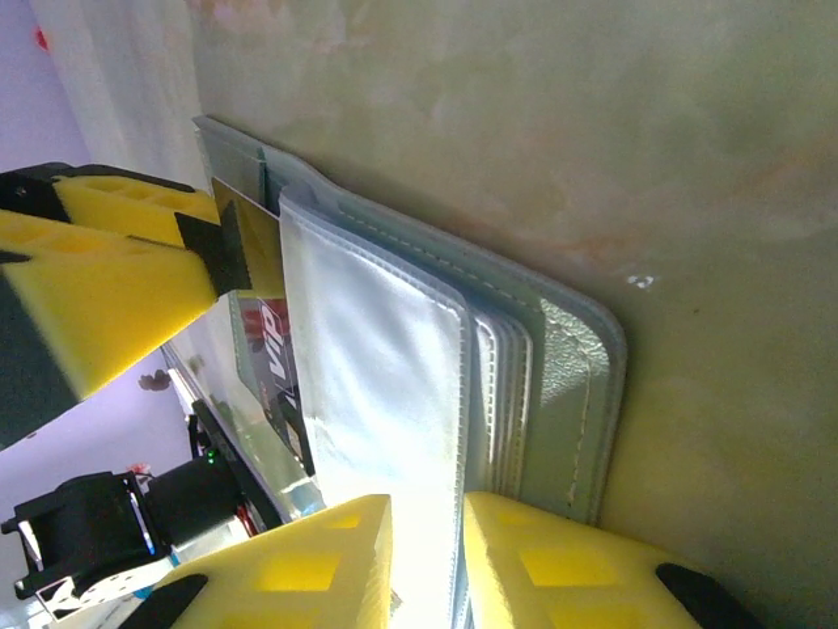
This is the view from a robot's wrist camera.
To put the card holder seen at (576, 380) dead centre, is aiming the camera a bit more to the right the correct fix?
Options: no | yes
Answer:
yes
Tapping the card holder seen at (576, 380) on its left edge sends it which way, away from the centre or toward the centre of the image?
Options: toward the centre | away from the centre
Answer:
away from the centre
